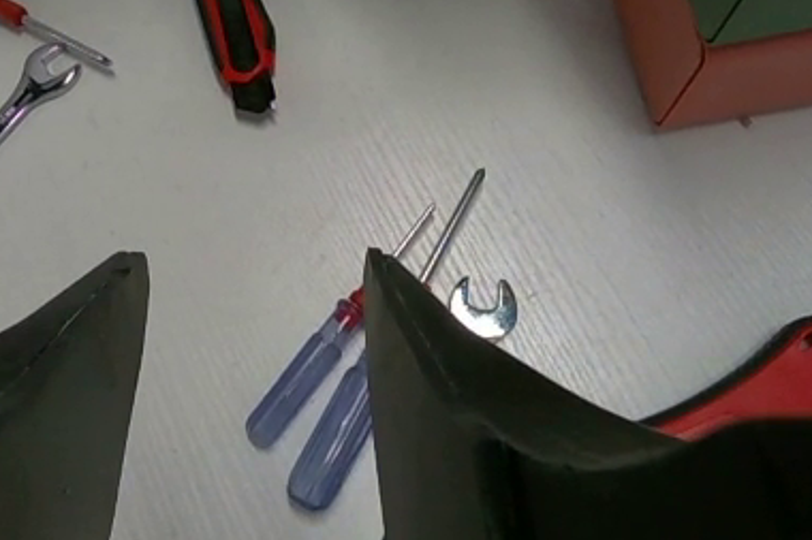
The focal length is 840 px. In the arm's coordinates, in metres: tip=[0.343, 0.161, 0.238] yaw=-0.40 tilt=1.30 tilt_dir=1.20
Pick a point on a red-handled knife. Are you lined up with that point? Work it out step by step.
Red-handled knife: pixel (804, 372)
Where the gripper would land if it went straight down: (327, 430)
Error right in the image ≈ 0.185 m
Error up in the image ≈ 0.017 m
Image right, in the arm's axes = (cos(yaw), sin(yaw)) = (cos(-0.40), sin(-0.40)) = (0.921, -0.389)
Image up, in the arm's axes = (-sin(yaw), cos(yaw)) = (0.389, 0.921)
Move = error right · image right + error up · image up = 0.185 · (0.921, -0.389) + 0.017 · (0.389, 0.921) = (0.177, -0.056) m
Goal = tip + move = (0.343, 0.161) + (0.177, -0.056) = (0.520, 0.105) m
Distance to move = √(0.177² + (-0.056)²) = 0.186 m
Lined up (within 0.02 m)? 0.186 ≥ 0.02, so no
